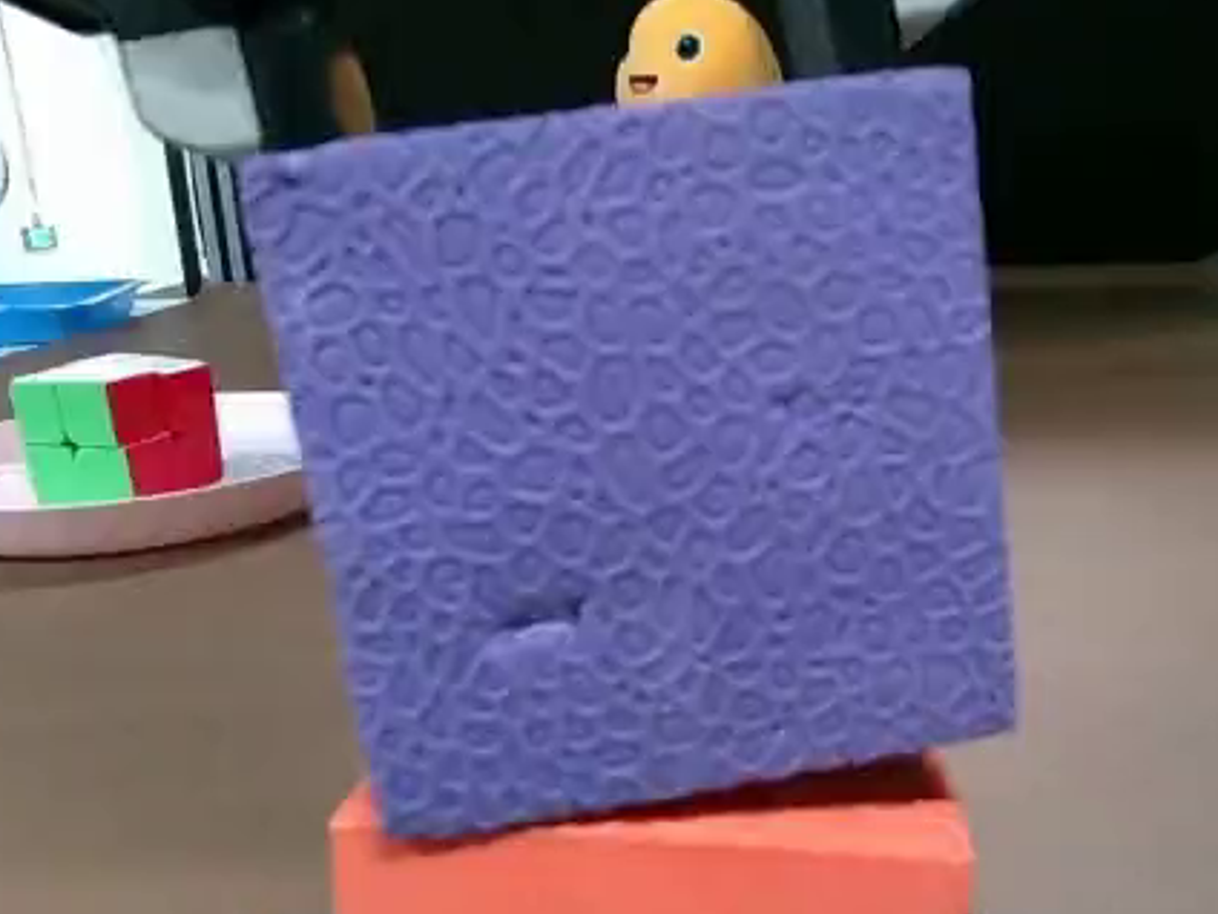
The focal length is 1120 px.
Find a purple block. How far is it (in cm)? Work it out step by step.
Location: (639, 375)
Opposite edges: (601, 106), (694, 790)
Apparent size = sqrt((694 - 601)**2 + (790 - 106)**2) = 690 px
Real size ~ 5.8 cm
Depth = focal length * real size / apparent size = 1120 * 5.8 / 690 = 9.4 cm
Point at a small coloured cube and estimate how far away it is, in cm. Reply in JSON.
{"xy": [116, 426], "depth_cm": 40.0}
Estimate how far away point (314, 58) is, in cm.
14.1
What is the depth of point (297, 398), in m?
0.085
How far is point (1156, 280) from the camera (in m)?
1.126
